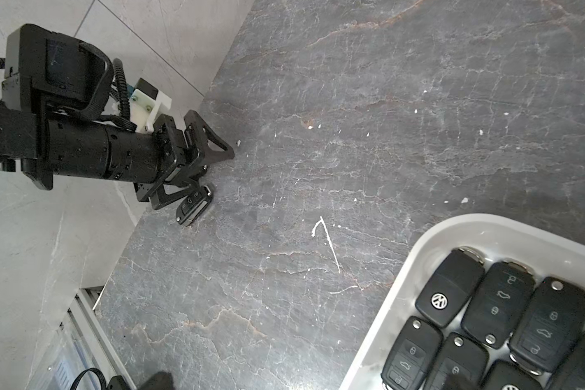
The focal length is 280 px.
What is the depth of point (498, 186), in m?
0.261
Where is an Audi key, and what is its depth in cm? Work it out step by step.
Position in the image: (544, 337)
Edge pixels: (528, 369), (571, 283)
Size in pixels = √((571 - 528)² + (369 - 283)²) = 96 px
Real size ≈ 6.8 cm
Depth = focal length · real size / size in pixels = 280 · 6.8 / 96 = 19.8 cm
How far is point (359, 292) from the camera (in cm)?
29.5
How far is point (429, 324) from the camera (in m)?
0.243
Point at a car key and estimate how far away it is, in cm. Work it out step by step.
Position in the image: (448, 289)
Edge pixels: (427, 318), (475, 252)
Size in pixels = √((475 - 427)² + (318 - 252)²) = 82 px
Real size ≈ 7.0 cm
Depth = focal length · real size / size in pixels = 280 · 7.0 / 82 = 23.9 cm
